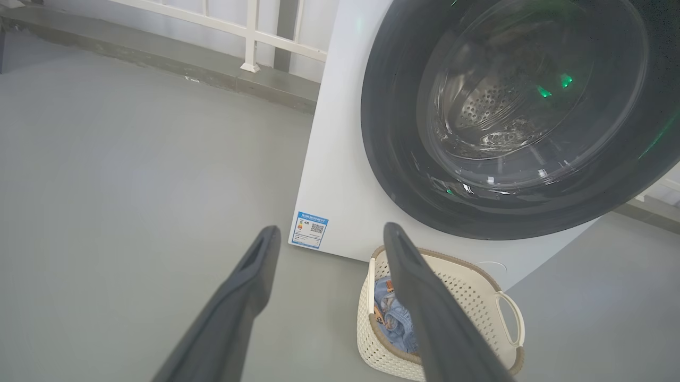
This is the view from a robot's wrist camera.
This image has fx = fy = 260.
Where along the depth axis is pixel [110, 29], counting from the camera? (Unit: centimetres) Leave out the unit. 105.8
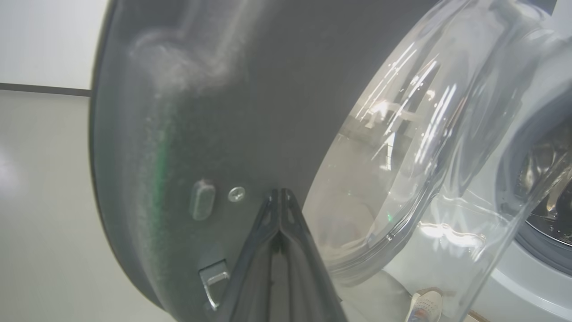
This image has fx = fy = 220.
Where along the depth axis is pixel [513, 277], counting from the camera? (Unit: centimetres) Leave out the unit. 37.0
